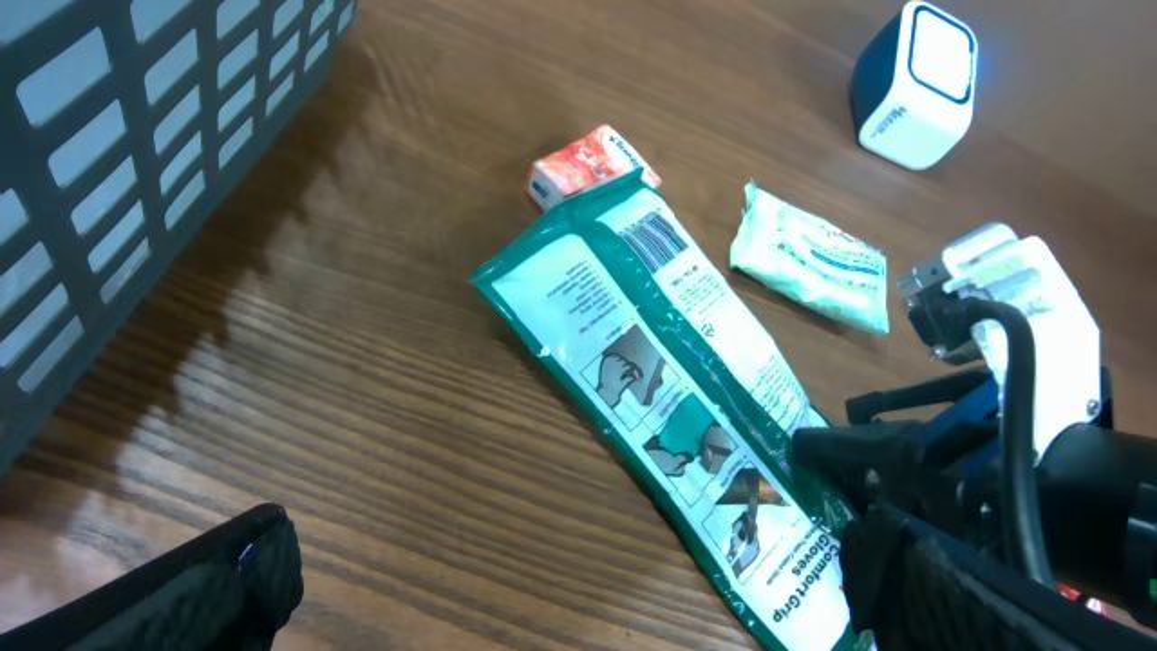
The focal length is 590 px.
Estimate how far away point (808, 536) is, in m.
0.31
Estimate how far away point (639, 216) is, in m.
0.34
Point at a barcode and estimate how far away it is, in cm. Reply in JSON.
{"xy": [653, 237], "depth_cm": 33.9}
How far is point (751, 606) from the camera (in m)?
0.28
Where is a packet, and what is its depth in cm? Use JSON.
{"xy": [617, 301], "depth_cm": 31.4}
